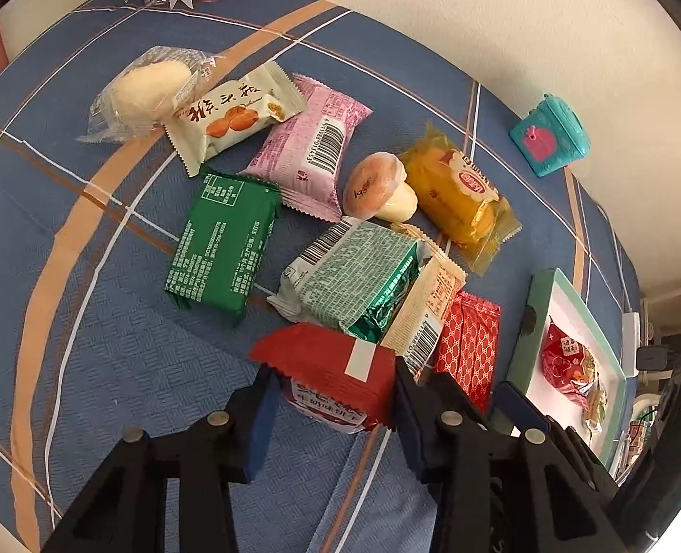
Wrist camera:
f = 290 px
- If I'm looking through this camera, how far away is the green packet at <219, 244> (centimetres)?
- That's 13.2 centimetres.
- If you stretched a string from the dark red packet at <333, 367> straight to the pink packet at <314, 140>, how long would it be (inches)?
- approx 4.9 inches
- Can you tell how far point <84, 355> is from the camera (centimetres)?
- The depth is 11.3 centimetres.
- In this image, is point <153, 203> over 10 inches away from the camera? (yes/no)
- no
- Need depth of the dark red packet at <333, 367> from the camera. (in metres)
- Its depth is about 0.097 metres.
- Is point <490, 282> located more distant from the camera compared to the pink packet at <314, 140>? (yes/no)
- yes
